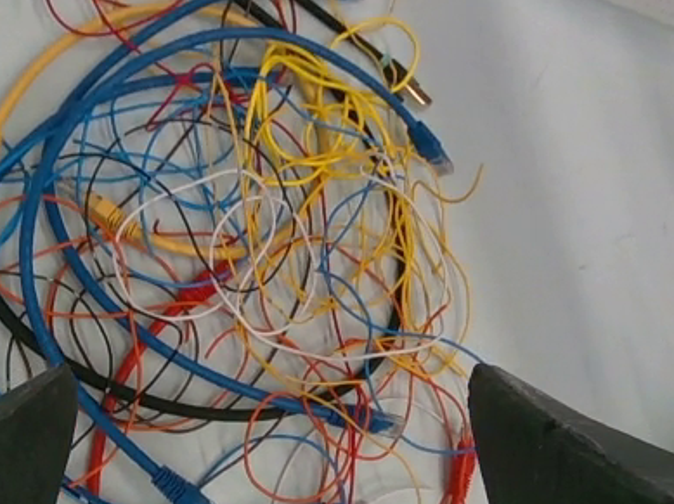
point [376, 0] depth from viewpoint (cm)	46
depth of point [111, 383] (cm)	30
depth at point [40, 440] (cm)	12
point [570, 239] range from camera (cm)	50
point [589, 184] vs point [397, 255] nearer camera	point [397, 255]
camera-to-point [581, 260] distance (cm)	50
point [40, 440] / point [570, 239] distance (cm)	44
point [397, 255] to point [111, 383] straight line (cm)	19
